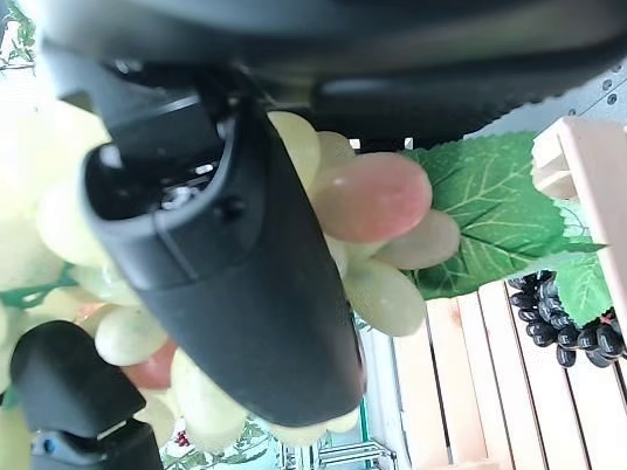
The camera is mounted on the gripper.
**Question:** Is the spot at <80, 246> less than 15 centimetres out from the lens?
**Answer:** yes

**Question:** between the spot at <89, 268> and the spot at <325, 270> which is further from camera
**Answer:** the spot at <89, 268>

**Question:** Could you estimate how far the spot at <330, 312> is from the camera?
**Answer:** approximately 7 centimetres

